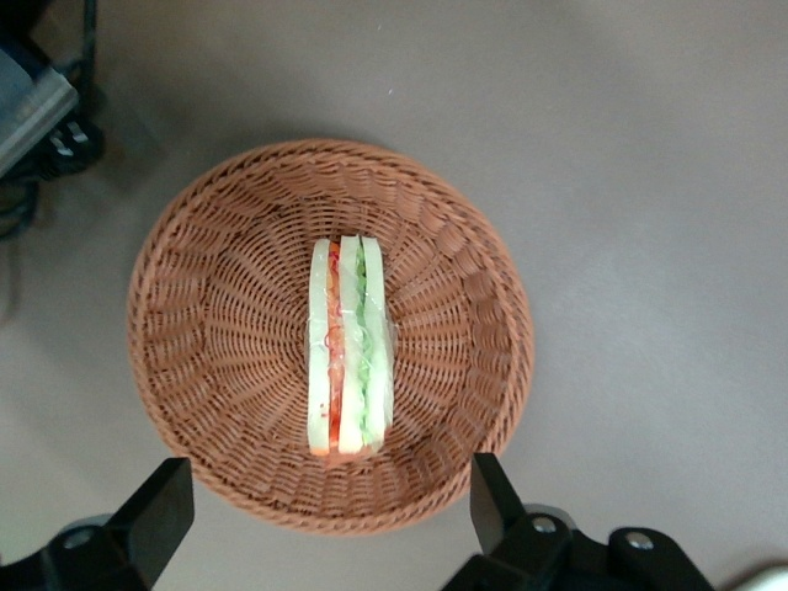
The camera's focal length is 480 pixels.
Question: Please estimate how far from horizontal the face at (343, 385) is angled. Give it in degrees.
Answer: around 43 degrees

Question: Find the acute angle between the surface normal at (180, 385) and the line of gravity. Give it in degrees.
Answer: around 55 degrees

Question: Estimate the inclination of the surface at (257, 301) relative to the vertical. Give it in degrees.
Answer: around 88 degrees

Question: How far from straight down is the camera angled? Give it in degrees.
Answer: around 13 degrees

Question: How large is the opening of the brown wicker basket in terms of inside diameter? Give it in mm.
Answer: around 270 mm

